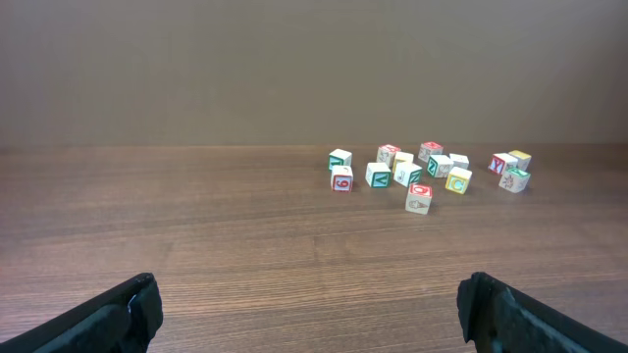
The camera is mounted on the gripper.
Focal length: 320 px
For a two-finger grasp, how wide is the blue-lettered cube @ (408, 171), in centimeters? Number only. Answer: 4.1
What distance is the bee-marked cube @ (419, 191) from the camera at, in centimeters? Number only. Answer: 44.4
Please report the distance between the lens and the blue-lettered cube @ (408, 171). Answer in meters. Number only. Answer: 0.508
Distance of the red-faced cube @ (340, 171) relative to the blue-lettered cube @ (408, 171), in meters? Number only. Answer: 0.112
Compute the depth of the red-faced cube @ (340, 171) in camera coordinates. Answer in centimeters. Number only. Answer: 48.6
